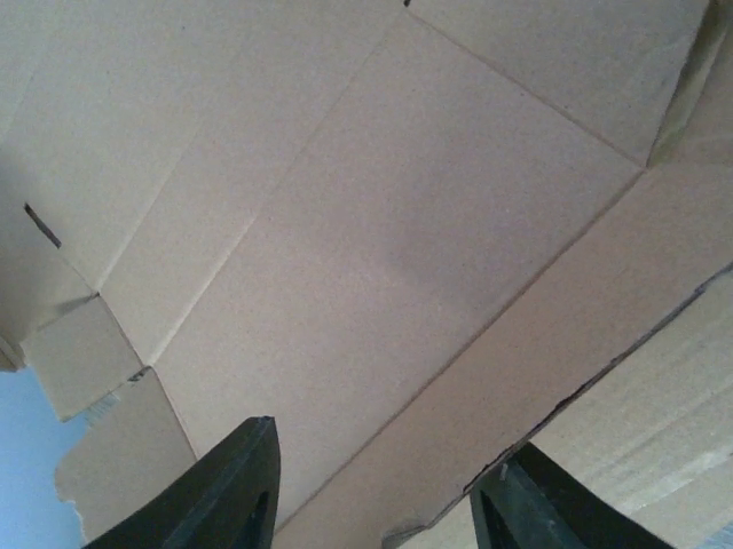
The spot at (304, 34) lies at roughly 15.6cm from the camera.
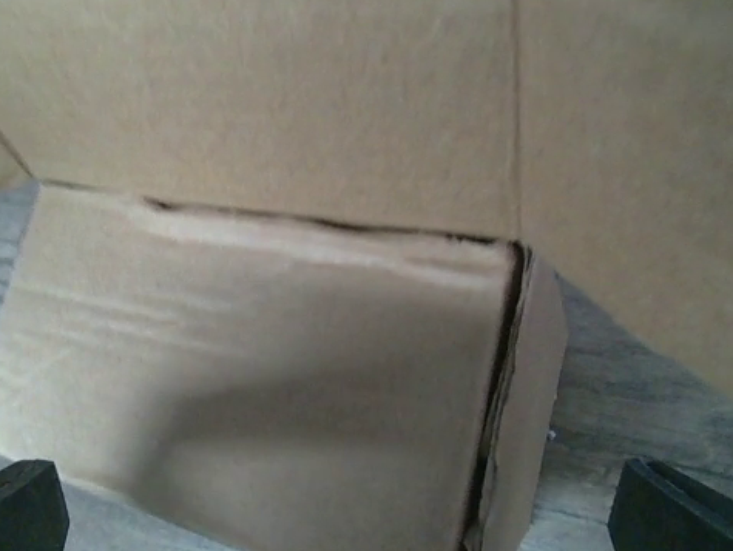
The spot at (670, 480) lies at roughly 8.6cm from the camera.
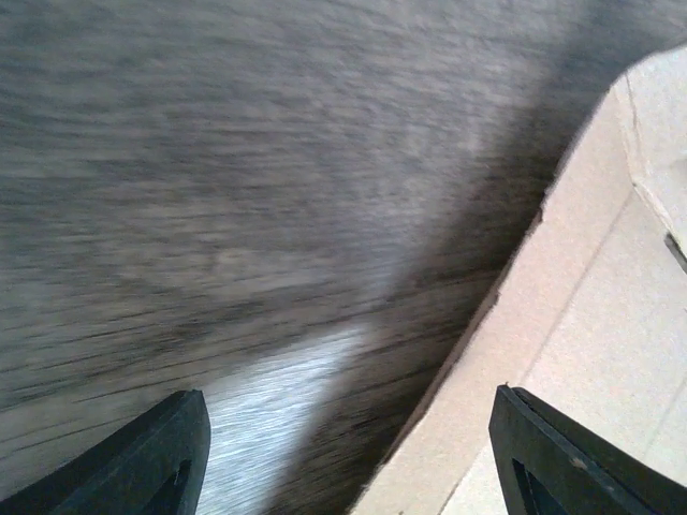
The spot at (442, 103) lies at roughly 11.6cm from the camera.
